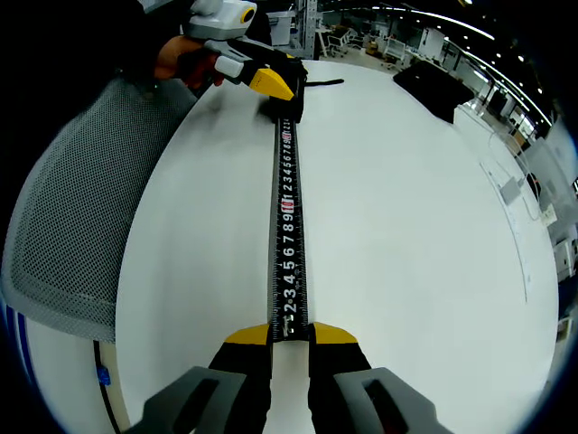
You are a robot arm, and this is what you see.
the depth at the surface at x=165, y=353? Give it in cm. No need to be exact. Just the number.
11
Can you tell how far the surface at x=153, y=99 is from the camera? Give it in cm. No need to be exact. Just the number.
21
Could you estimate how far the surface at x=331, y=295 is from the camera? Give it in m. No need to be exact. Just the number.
0.14
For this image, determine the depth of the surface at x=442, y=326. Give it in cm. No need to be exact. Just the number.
12
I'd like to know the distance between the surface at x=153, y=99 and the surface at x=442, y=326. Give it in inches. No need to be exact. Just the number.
20
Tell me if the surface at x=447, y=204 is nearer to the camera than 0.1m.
no
